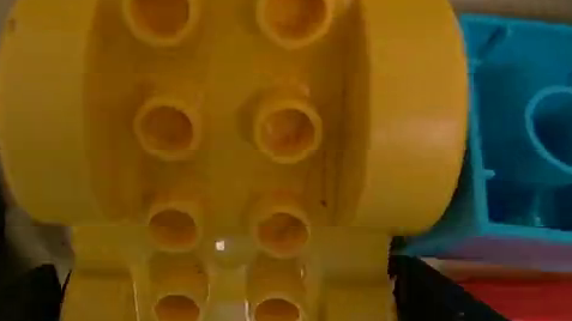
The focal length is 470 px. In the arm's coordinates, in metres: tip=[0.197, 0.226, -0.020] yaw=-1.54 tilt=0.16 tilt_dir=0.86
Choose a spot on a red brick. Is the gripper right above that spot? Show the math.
Red brick: pixel (549, 303)
Spot straight below the gripper: (227, 285)
Gap right in the picture ≈ 0.062 m
Gap up in the picture ≈ 0.000 m
Picture right, in the arm's axes = (cos(yaw), sin(yaw)) = (cos(-1.54), sin(-1.54)) = (0.031, -1.000)
Picture up, in the arm's axes = (-sin(yaw), cos(yaw)) = (1.000, 0.031)
Move = gap right * picture right + gap up * picture up = 0.062 * (0.031, -1.000) + 0.000 * (1.000, 0.031) = (0.002, -0.062) m
Goal = tip + move = (0.197, 0.226) + (0.002, -0.062) = (0.199, 0.164) m
Distance to move = sqrt(0.002^2 + (-0.062)^2) = 0.062 m
Lined up (within 0.02 m)? 0.062 >= 0.02, so no
